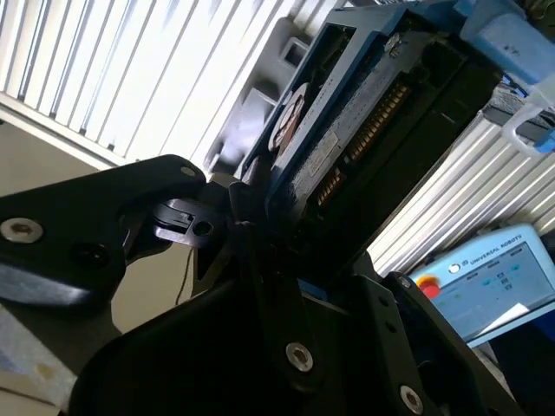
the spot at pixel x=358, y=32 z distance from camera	4.8 in.
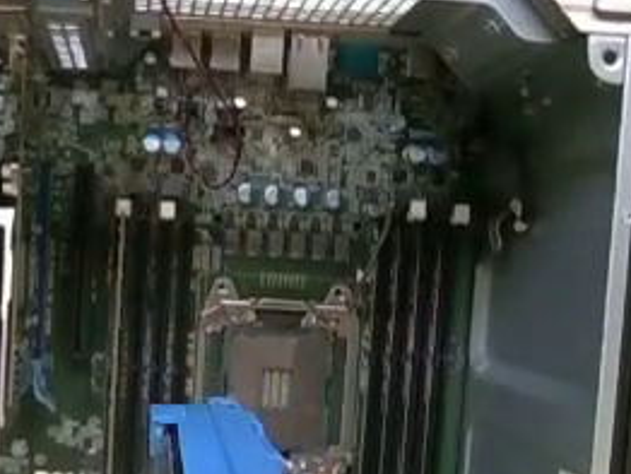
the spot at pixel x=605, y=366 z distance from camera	13.6 in.
